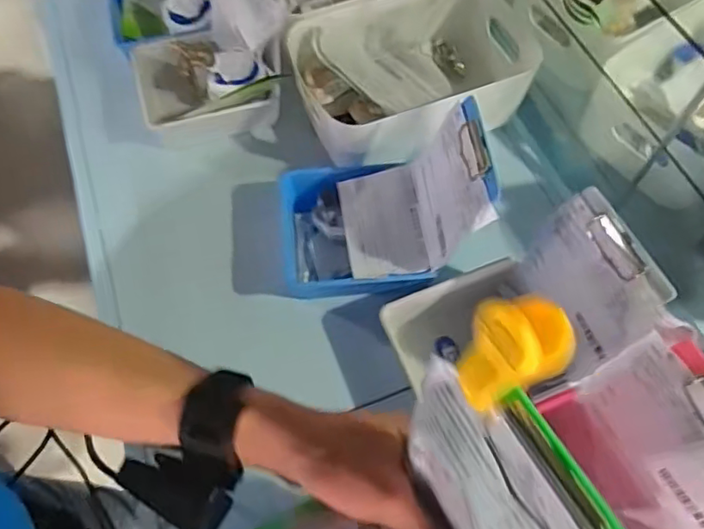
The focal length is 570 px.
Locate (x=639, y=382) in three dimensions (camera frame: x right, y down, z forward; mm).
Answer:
(249, 102, 498)

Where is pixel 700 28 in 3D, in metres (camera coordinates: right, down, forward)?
(0.444, -0.301, 0.710)

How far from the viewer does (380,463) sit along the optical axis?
1.131 ft

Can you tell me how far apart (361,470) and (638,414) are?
29.7 cm

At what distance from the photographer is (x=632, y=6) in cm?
80.5

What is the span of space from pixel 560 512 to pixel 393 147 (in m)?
0.546

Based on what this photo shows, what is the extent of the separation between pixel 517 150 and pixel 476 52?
6.18 inches

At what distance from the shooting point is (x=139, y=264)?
726mm

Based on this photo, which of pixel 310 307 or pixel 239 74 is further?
pixel 239 74

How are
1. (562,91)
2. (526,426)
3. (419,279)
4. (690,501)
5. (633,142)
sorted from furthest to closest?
(562,91), (633,142), (419,279), (690,501), (526,426)

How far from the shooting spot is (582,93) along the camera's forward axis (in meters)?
0.765

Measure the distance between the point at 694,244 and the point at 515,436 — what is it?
0.571m

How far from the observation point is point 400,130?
675 mm

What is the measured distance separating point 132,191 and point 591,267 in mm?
575

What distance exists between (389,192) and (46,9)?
0.681 meters

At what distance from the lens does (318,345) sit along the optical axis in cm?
68.5

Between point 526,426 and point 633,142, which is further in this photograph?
point 633,142

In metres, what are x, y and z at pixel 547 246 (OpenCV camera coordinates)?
(0.195, -0.018, 0.568)

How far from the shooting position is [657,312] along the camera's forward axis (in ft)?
1.545

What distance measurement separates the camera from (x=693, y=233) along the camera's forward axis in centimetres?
70.1

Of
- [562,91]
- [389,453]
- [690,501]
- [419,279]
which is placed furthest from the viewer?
[562,91]

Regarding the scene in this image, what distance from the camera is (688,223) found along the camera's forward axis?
705 millimetres

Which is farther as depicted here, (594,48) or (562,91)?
(562,91)
